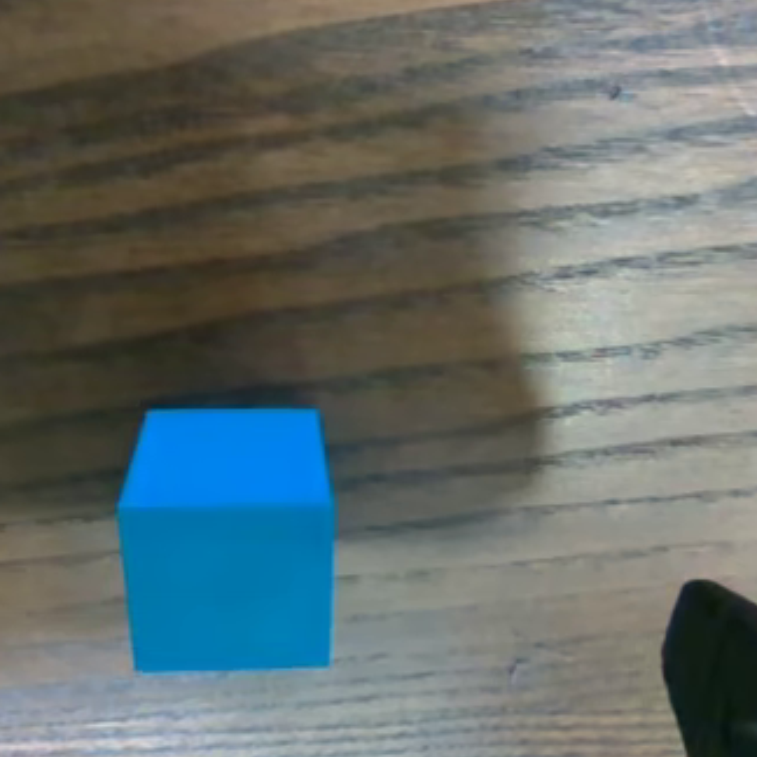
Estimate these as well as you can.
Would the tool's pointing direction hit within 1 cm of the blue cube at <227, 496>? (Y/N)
N
